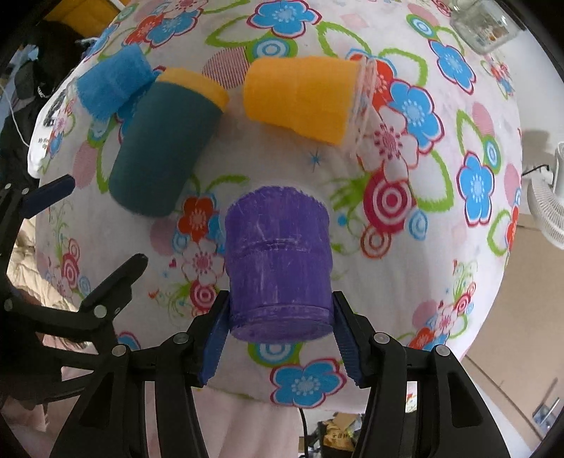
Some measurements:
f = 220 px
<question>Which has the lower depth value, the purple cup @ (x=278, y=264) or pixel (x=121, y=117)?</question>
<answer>purple cup @ (x=278, y=264)</answer>
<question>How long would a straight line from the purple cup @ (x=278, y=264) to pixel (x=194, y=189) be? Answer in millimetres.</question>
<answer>122</answer>
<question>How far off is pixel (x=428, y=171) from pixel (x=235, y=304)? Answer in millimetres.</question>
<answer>203</answer>
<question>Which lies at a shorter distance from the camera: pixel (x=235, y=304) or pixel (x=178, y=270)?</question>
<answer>pixel (x=235, y=304)</answer>
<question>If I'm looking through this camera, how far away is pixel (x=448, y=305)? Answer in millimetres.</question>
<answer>188</answer>
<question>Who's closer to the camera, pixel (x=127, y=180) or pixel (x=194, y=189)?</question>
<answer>pixel (x=127, y=180)</answer>
